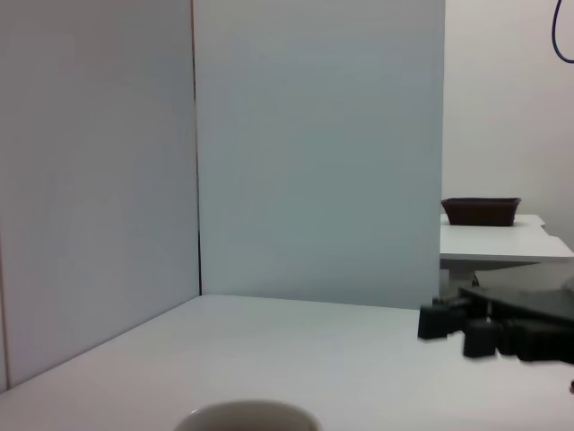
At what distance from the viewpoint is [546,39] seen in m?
2.068

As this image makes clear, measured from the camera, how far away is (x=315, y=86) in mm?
813

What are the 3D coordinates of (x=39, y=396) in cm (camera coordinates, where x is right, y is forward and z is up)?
(-22.8, 52.3, -16.9)

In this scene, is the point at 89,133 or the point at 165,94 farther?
the point at 165,94

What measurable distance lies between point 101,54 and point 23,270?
0.866 feet

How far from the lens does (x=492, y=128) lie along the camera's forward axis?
2159mm

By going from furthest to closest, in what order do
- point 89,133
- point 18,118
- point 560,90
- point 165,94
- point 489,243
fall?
point 560,90 > point 489,243 > point 165,94 > point 89,133 > point 18,118

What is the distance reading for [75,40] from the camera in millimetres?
601

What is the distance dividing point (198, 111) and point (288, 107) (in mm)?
143

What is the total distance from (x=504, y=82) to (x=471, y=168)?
34.8cm

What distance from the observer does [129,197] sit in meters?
0.707

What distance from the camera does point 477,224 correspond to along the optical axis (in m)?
2.198

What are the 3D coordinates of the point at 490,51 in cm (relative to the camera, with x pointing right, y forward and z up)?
(80.1, 211.5, 63.8)

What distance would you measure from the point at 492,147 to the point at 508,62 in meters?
0.326

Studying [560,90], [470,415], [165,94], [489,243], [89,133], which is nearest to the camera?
[470,415]

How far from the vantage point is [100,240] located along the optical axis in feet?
2.161

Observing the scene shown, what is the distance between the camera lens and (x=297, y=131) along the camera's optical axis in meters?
0.829

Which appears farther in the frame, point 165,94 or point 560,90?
point 560,90

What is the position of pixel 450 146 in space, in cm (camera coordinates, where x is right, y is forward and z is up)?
(68.3, 221.1, 28.6)

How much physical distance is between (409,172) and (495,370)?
32.8 cm

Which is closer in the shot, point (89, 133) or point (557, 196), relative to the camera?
point (89, 133)

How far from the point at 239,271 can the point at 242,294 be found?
3.8cm

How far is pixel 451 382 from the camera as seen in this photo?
1.775ft
